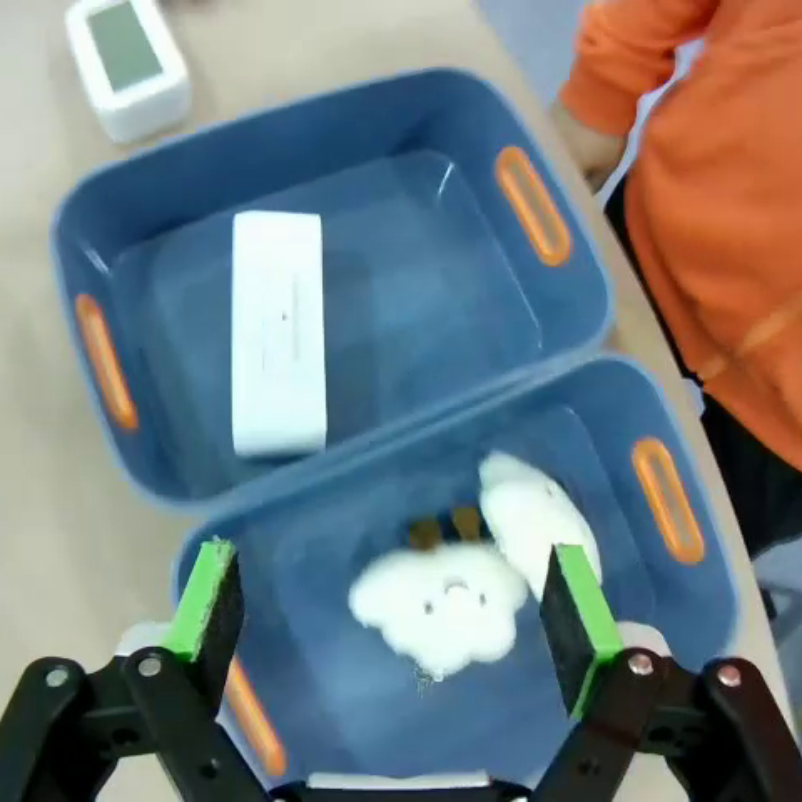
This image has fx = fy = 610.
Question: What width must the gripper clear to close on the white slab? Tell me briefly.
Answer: To grasp the white slab, the gripper must open about 1.8 in.

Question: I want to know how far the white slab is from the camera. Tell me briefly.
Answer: Relative to the camera, the white slab sits at a depth of 11.9 in.

